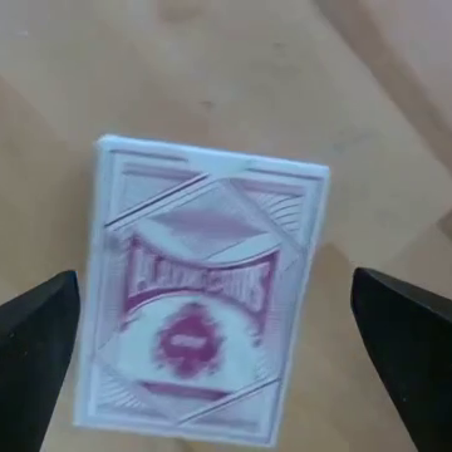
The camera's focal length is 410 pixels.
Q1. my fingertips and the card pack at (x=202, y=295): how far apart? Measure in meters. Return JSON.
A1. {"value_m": 0.013}

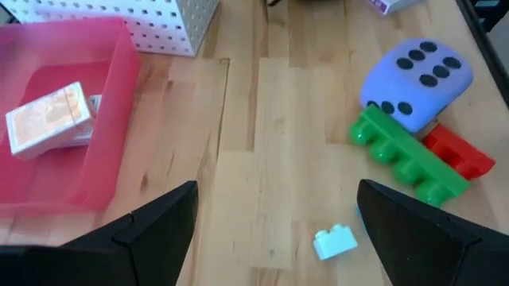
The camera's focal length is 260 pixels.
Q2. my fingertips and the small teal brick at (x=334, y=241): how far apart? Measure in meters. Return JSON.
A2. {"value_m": 0.155}

